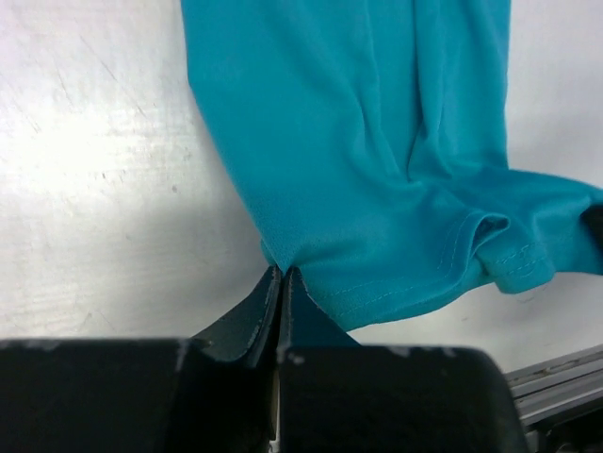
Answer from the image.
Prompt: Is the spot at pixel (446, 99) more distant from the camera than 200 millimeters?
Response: yes

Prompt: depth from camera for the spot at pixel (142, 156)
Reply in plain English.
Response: It's roughly 202 millimeters from the lens.

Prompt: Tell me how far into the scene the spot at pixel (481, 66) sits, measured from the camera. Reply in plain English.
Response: Maybe 238 millimeters.

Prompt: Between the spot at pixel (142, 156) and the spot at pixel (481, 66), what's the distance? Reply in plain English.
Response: Estimated: 218 millimeters.

